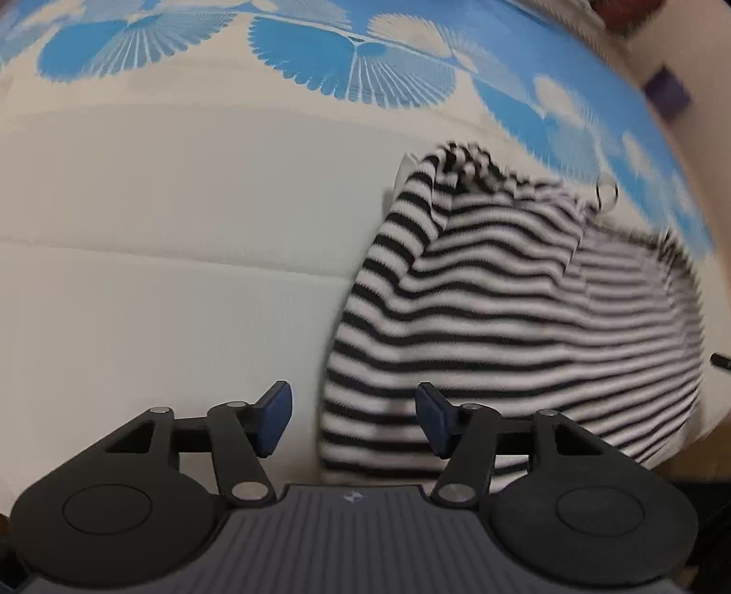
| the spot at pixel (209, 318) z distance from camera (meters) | 0.200 |
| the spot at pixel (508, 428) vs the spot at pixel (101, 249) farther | spot at pixel (101, 249) |
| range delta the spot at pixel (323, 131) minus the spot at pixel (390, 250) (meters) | 0.059 |
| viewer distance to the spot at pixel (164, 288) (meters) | 0.196 |
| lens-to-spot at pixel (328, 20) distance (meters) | 0.358 |
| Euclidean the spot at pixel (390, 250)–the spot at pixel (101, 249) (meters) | 0.198 |
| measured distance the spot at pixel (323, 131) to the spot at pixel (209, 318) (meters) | 0.186 |
